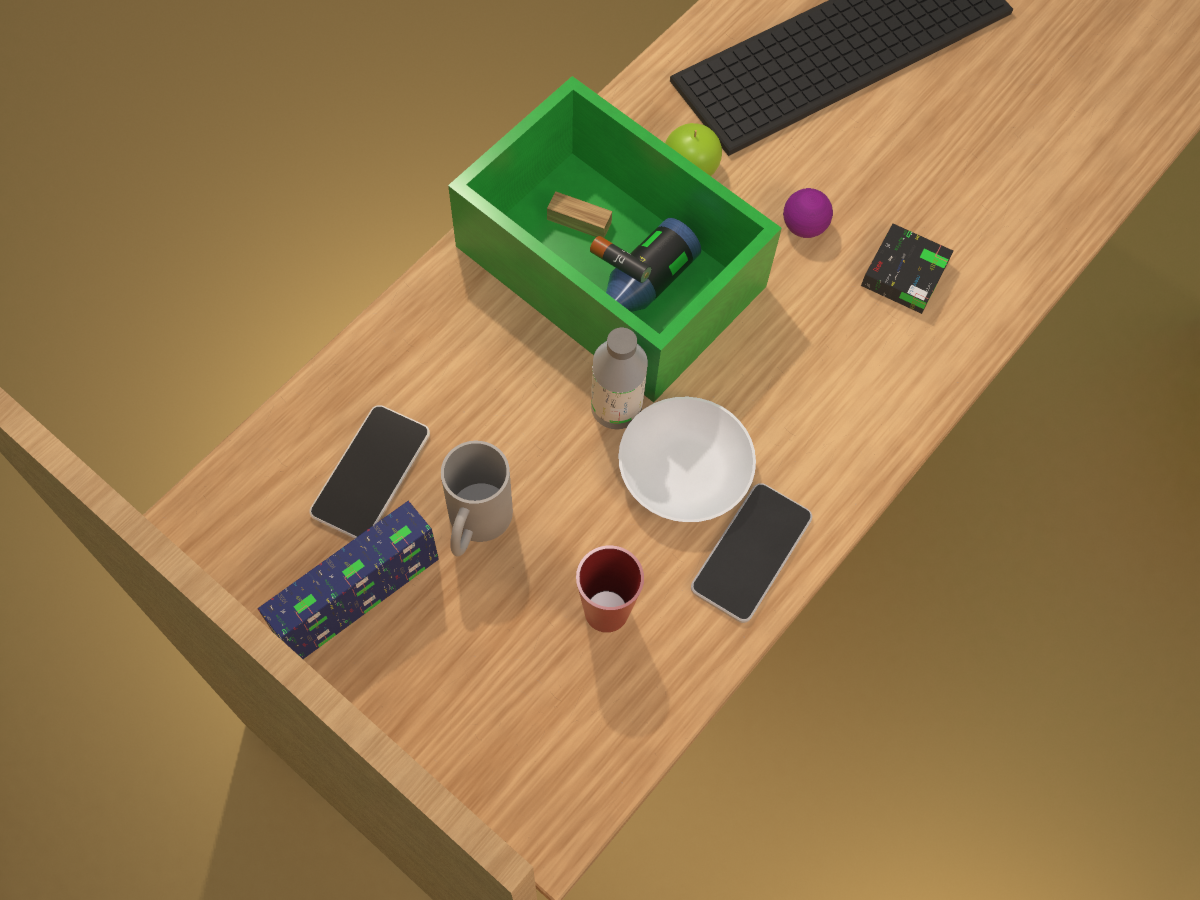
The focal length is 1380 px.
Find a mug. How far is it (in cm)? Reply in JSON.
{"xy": [476, 482], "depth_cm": 145.9}
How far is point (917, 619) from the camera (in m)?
2.23
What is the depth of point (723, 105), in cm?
166.1
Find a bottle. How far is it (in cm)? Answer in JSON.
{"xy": [618, 379], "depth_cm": 139.8}
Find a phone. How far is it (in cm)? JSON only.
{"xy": [751, 553], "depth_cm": 143.3}
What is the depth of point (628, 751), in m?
1.35
